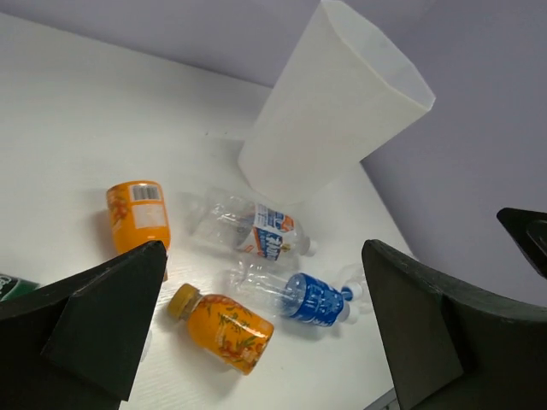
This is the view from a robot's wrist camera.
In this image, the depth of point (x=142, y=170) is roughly 19.0 in.
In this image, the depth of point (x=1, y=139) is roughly 15.4 in.
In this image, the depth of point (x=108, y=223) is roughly 16.2 in.
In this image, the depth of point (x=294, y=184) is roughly 22.5 in.
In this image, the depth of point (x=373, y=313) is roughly 23.4 in.
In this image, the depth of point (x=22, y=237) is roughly 13.7 in.
